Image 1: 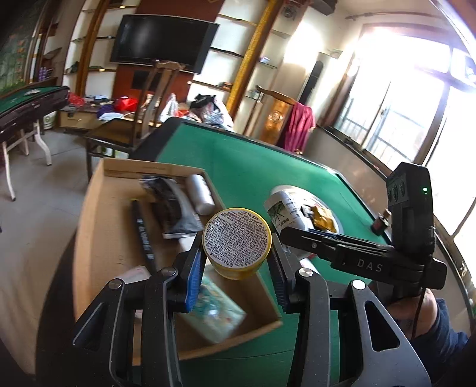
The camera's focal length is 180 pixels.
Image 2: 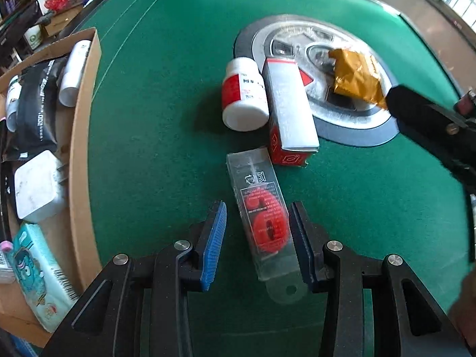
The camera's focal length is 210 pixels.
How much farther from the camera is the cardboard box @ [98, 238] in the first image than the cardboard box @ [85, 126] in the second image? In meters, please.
0.052
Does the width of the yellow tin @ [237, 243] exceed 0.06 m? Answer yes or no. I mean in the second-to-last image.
no
